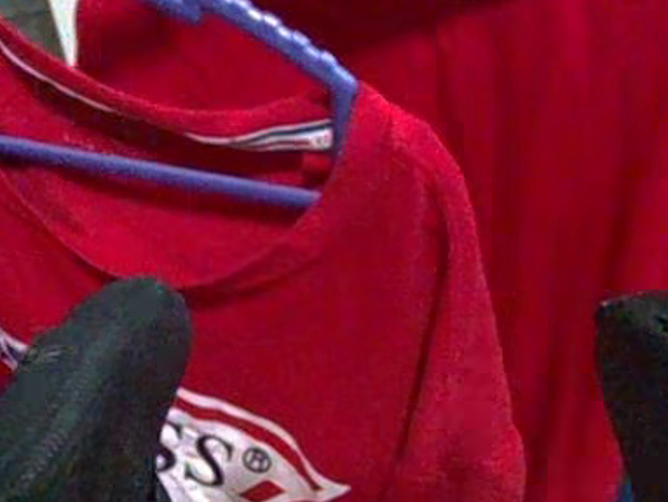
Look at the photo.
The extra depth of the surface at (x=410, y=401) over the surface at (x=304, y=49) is 0.06 m.
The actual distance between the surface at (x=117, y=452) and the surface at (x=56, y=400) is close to 0.01 m.
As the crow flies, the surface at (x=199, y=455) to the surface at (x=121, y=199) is 0.14 m.
